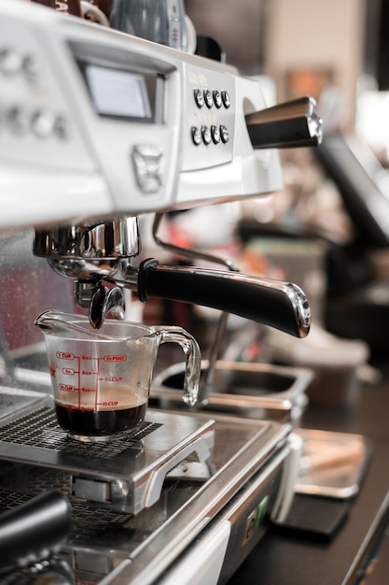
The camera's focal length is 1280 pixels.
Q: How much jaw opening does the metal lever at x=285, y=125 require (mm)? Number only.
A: 35
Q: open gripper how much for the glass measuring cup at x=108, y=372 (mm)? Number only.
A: 83
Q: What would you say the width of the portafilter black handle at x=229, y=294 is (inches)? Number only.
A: 1.1
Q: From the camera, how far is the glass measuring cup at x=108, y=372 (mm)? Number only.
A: 925
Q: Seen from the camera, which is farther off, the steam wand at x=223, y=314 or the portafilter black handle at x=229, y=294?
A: steam wand
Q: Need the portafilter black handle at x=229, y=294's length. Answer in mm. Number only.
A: 125
